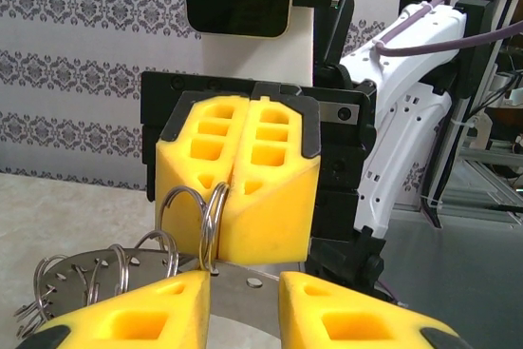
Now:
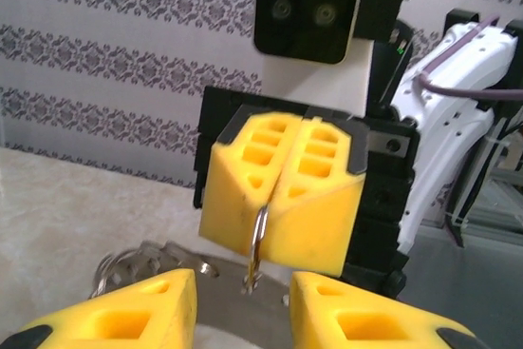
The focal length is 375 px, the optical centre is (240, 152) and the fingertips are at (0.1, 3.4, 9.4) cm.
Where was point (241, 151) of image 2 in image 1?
[188, 147]
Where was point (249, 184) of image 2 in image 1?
[200, 185]
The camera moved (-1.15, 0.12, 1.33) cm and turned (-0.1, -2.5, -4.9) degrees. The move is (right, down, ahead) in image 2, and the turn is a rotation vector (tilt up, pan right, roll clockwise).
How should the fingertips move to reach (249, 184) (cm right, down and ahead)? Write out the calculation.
In image 1: (200, 185)
Lens distortion: small
Corrected for the turn = (200, 185) rotated by (0.1, 2.5, 4.9) degrees = (214, 181)
Shift in x = 214 - 249 = -35 px
Pixels from centre = 214 - 240 = -26 px
Depth = (focal length * move right - pixels from centre * move ahead) / shift = (375 * (-1.15) - (-26) * 1.33) / (-35) = (-431.25 - (-34.58)) / (-35) = -396.67 / (-35) = 11.3 cm
Right of the camera = (x - centre x) * depth / focal length = (249 - 240) * 11.3 / 375 = 0.3 cm
Down from the camera = (y - centre y) * depth / focal length = (184 - 152) * 11.3 / 375 = 1.0 cm
Offset = (right, down, depth) - fingertips = (0.3, 1.0, 11.3) - (0.1, 3.4, 9.4) = (0.2, -2.4, 1.9) cm
Between the fingers? no
